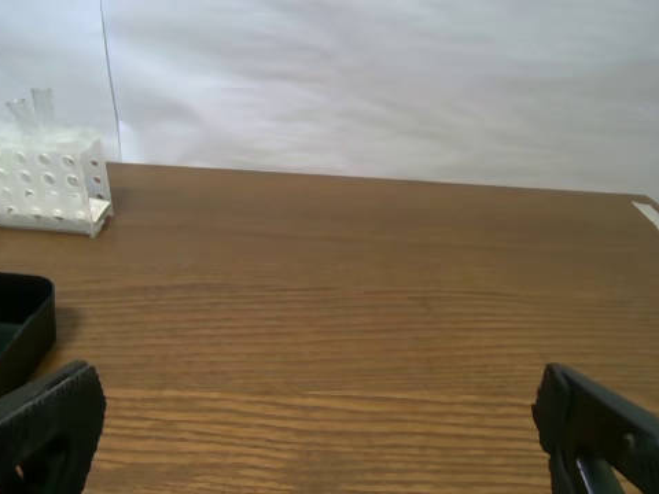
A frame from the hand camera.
- depth of point (312, 150)
Answer in a sentence.
- The distance between the lens and point (312, 150) is 62 centimeters.
- Which lies at the greater depth: point (165, 217) or point (445, 78)? Answer in a sentence.
- Between point (445, 78) and point (165, 217), the one that lies farther from the camera is point (445, 78).
- How long would a straight line from point (312, 150) to point (165, 217) be? Answer in a sentence.
- Taking depth into account, point (312, 150) and point (165, 217) are 23 centimeters apart.
- Distance from point (217, 190) to point (445, 78)? Answer in a sentence.
- The direct distance between point (445, 78) and point (217, 190) works out to 33 centimeters.
- What's the as-the-crow-flies distance from point (122, 77) to point (205, 205)? Answer in a sentence.
- Measured in 3D, the distance from point (122, 77) to point (205, 205) is 19 centimeters.
- What is the depth value of point (633, 431)? Answer in a sentence.
- The camera sees point (633, 431) at a depth of 7 centimeters.
- What's the distance to point (205, 205) from the camera position? Answer in a sentence.
- Relative to the camera, point (205, 205) sits at a depth of 53 centimeters.
- Camera-to-point (122, 77) range? Answer in a sentence.
- Looking through the camera, point (122, 77) is about 55 centimeters away.
